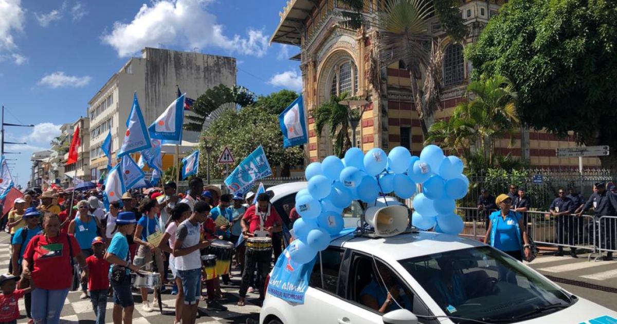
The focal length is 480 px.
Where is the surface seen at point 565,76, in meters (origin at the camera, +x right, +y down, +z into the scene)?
(8.56, -2.84, 16.08)

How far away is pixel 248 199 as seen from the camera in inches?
417

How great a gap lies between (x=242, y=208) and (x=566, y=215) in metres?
8.05

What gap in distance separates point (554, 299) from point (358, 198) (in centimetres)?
189

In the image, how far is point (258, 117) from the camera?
33.3 metres

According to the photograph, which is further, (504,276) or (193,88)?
(193,88)

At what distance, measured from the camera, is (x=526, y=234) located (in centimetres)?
702

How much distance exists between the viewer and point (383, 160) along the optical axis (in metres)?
4.83

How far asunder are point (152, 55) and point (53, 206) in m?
46.3

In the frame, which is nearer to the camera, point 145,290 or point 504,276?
point 504,276

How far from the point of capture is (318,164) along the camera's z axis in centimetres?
509

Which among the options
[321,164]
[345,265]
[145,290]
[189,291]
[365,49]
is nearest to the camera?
[345,265]

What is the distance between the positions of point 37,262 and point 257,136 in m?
24.7

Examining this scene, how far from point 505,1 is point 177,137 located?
17.8 meters

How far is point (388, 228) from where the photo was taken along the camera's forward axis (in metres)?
4.48

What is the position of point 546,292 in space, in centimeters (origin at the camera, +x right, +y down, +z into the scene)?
(191, 104, 386)

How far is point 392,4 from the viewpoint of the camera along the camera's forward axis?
1752cm

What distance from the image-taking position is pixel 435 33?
76.2 ft

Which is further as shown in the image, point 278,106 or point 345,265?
point 278,106

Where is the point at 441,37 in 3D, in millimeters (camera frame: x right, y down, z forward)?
(6474, -6025, 23406)

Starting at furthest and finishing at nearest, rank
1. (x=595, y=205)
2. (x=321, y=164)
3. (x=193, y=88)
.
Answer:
(x=193, y=88), (x=595, y=205), (x=321, y=164)

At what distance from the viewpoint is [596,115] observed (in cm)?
1691

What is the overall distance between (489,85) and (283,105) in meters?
28.4
